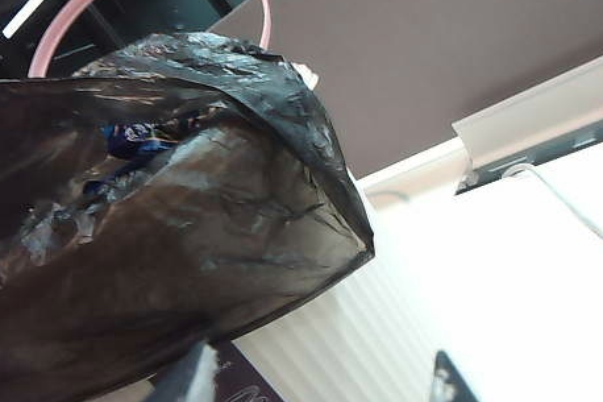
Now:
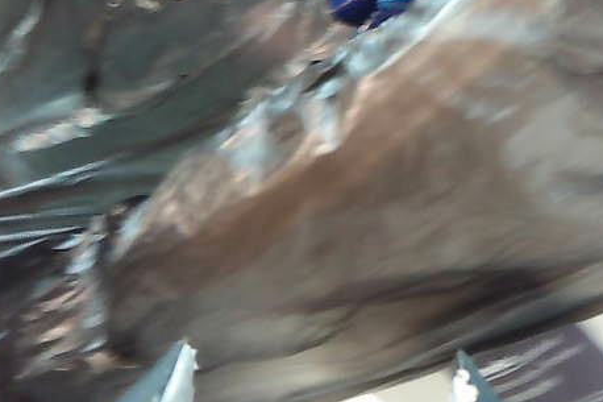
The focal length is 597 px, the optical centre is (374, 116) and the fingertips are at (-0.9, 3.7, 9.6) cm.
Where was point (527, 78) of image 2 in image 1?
[203, 205]
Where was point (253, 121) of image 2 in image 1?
[46, 225]
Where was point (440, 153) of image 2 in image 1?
[150, 243]
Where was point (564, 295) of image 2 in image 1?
[222, 326]
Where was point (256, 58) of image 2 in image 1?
[42, 173]
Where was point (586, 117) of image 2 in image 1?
[234, 225]
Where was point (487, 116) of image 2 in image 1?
[178, 224]
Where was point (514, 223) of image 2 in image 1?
[189, 281]
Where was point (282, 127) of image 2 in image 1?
[63, 228]
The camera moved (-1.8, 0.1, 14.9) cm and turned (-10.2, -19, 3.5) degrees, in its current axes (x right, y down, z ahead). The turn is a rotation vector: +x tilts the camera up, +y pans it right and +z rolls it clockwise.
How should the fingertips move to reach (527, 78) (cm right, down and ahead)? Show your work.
Match in image 1: (203, 205)
Lens distortion: small
Without the rotation = (203, 205) rotated by (10.2, 19, -3.5) degrees = (409, 100)
Parallax in x = 409 - 527 = -118 px
Pixels from centre = 409 - 374 = 35 px
Depth = (focal length * move right - pixels from centre * move ahead) / parallax = (597 * (-1.8) - 35 * 14.9) / (-118) = (-1074.6 - 521.5) / (-118) = -1596.1 / (-118) = 13.5 cm
Right of the camera = (x - centre x) * depth / focal length = (527 - 374) * 13.5 / 597 = 3.5 cm
Down from the camera = (y - centre y) * depth / focal length = (78 - 116) * 13.5 / 597 = -0.9 cm
From the fingertips = (right, down, depth) - fingertips = (3.5, -0.9, 13.5) - (-0.9, 3.7, 9.6) = (4.4, -4.6, 3.9) cm
Would closing now pinch that exact spot? no
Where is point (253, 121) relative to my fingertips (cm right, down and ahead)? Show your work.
Match in image 1: (46, 225)
Lens distortion: small, but the shift is too small to rely on once the turn is undone
Estimated depth ≈ 14.5 cm
Right of the camera = (x - centre x) * depth / focal length = (253 - 374) * 14.5 / 597 = -2.9 cm
Down from the camera = (y - centre y) * depth / focal length = (121 - 116) * 14.5 / 597 = 0.1 cm
From the fingertips = (right, down, depth) - fingertips = (-2.9, 0.1, 14.5) - (-0.9, 3.7, 9.6) = (-2.0, -3.6, 4.9) cm
Would closing now pinch that exact spot? no
